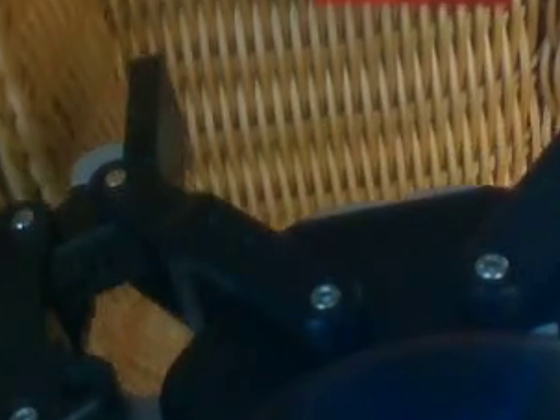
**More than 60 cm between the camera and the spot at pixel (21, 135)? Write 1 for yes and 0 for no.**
0

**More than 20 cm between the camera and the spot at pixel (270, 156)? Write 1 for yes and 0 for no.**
1

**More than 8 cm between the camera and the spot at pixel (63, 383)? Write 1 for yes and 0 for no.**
1

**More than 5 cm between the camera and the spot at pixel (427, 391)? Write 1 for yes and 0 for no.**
1

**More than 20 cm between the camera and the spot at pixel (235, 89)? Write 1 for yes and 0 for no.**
1

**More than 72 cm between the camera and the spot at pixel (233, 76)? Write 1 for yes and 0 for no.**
0

